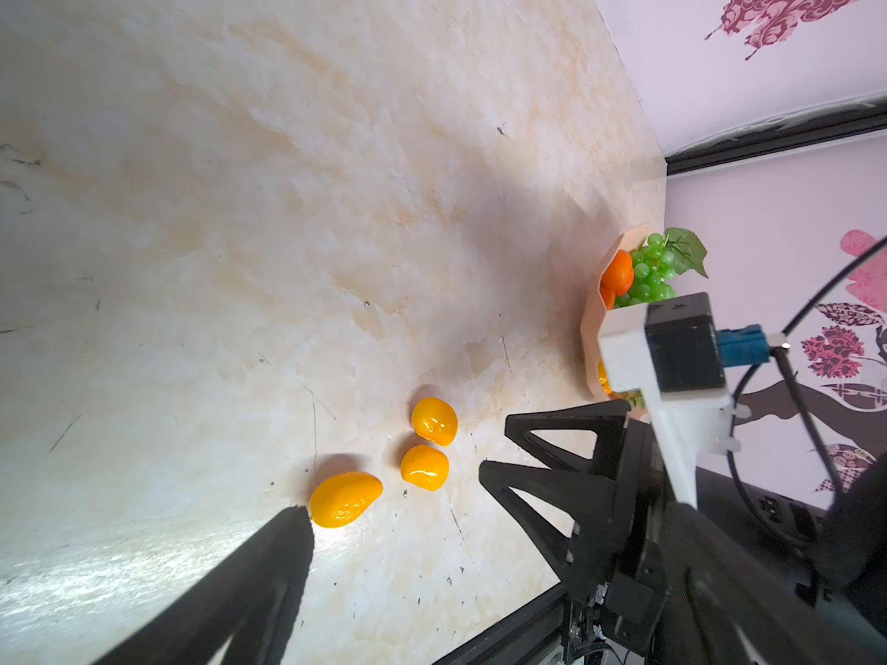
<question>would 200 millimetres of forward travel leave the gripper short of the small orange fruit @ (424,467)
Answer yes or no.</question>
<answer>No</answer>
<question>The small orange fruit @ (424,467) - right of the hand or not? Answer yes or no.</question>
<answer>No</answer>
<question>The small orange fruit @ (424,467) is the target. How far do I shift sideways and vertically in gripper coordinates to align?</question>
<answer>Left: 37 millimetres, down: 102 millimetres</answer>
